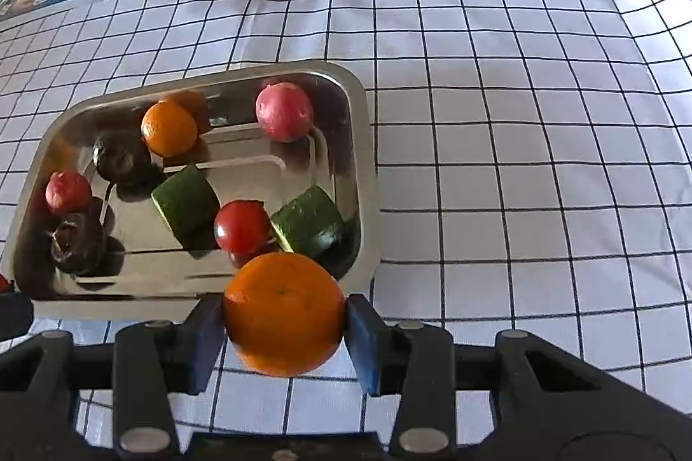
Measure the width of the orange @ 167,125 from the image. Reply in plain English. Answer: The orange @ 167,125 measures 4.2 cm across.
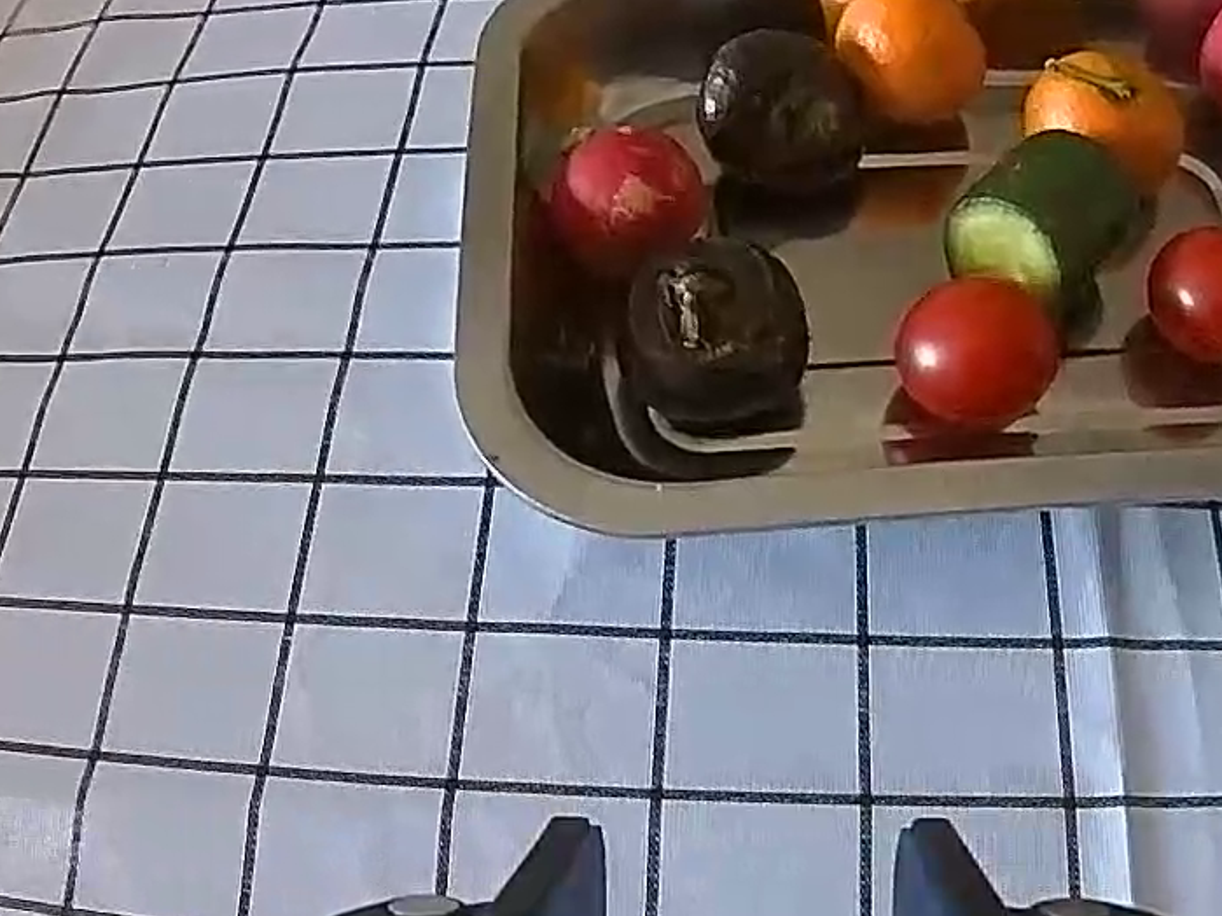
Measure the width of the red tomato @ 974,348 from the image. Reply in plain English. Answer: The red tomato @ 974,348 measures 3.4 cm across.
